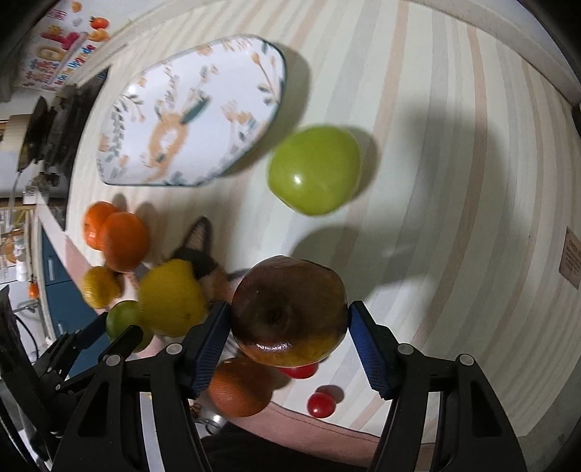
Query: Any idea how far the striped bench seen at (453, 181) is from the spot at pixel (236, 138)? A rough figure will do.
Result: My estimate is 163 millimeters.
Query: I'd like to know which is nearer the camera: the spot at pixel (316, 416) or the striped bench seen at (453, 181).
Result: The striped bench seen at (453, 181), by the look of it.
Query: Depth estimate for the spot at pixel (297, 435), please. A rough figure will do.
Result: Looks like 173 millimeters.
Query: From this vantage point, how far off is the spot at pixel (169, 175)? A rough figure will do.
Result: Estimated at 169 millimeters.
